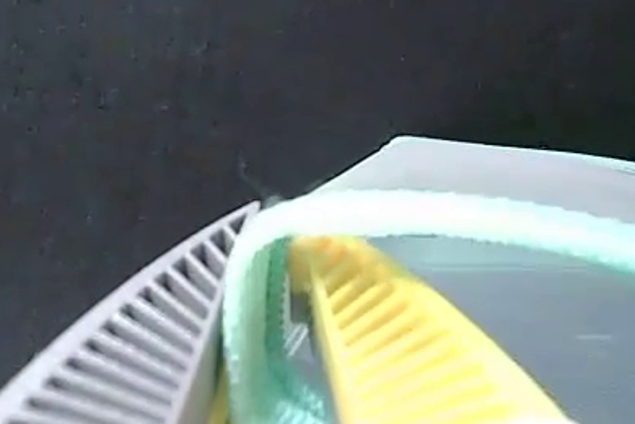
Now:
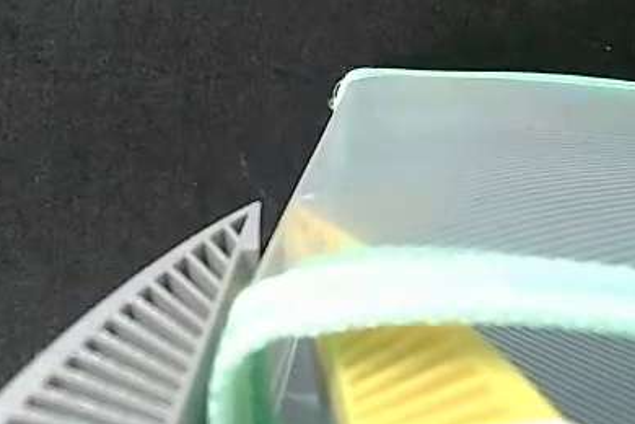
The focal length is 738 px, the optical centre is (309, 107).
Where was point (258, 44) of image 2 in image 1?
[306, 105]
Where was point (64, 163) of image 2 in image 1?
[115, 204]
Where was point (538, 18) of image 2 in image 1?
[573, 99]
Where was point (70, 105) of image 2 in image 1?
[126, 149]
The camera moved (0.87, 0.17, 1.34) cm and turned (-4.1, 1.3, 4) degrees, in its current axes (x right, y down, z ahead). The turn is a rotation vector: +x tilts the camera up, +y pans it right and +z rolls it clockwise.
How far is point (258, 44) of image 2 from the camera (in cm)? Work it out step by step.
Same point in image 1: (306, 105)
Lens distortion: small
Corrected for the turn = (306, 105) rotated by (4.1, -1.3, -4) degrees = (287, 53)
Disparity in x = 287 - 258 = 29 px
Pixels from centre = 287 - 309 = -22 px
Depth = (focal length * move right - pixels from centre * move ahead) / disparity = (738 * 0.87 - (-22) * 1.34) / 29 = (642.06 - (-29.48)) / 29 = 671.54 / 29 = 23.2 cm
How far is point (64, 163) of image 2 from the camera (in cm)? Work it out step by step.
Same point in image 1: (115, 204)
Lens distortion: small
Corrected for the turn = (115, 204) rotated by (4.1, -1.3, -4) degrees = (104, 165)
Disparity in x = 104 - 64 = 40 px
Pixels from centre = 104 - 309 = -205 px
Depth = (focal length * move right - pixels from centre * move ahead) / disparity = (738 * 0.87 - (-205) * 1.34) / 40 = (642.06 - (-274.7)) / 40 = 916.76 / 40 = 22.9 cm
